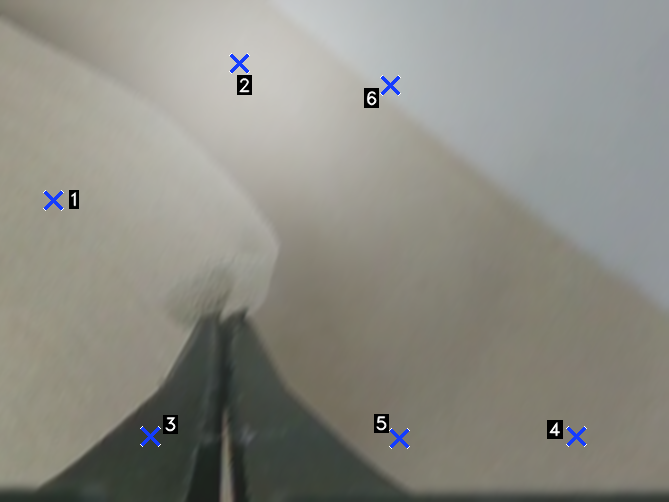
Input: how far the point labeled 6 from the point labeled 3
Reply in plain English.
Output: The distance from the point labeled 6 to the point labeled 3 is 22.0 cm.
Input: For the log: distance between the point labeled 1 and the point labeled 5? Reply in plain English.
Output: The distance from the point labeled 1 to the point labeled 5 is 13.9 cm.
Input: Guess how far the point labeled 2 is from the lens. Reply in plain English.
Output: In this image, the depth of the point labeled 2 is roughly 28.4 cm.
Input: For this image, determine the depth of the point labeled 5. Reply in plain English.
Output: In this image, the depth of the point labeled 5 is roughly 29.0 cm.
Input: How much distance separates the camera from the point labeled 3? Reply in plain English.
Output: The point labeled 3 lies at roughly 9.1 cm from the camera.
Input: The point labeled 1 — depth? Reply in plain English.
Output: The range from the camera to the point labeled 1 is 26.9 cm.
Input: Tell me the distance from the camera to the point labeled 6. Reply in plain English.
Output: Along the camera's viewing axis, the point labeled 6 is 29.3 cm out.
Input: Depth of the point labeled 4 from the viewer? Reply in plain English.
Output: Looking through the camera, the point labeled 4 is about 30.1 cm away.
